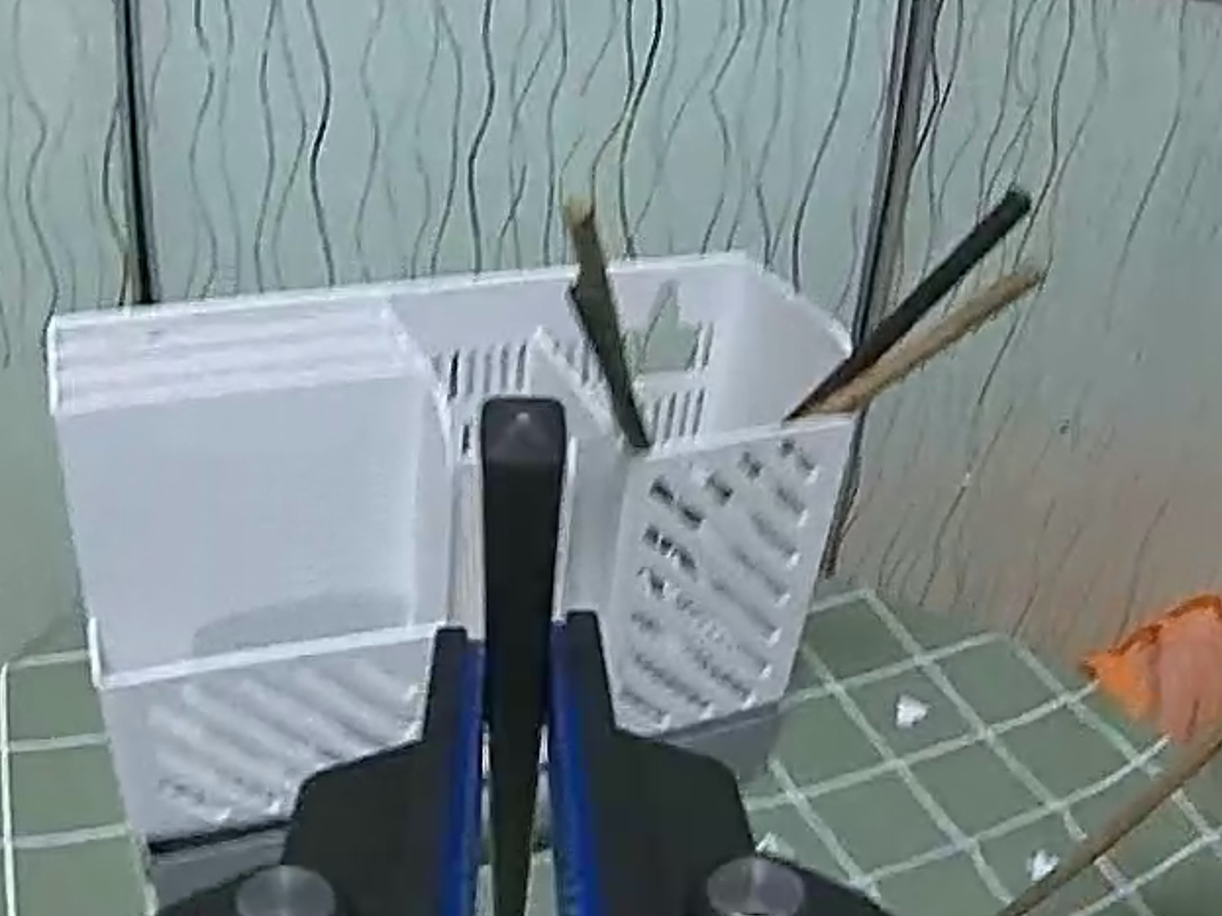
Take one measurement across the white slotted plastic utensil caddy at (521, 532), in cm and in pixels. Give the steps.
True span: about 23.7 cm
Edges: (83, 580), (838, 499)
Apparent span = sqrt((838 - 83)^2 + (580 - 499)^2) = 759 px
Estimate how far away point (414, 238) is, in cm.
70.7
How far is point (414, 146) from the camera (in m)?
0.680
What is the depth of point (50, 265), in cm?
69.0
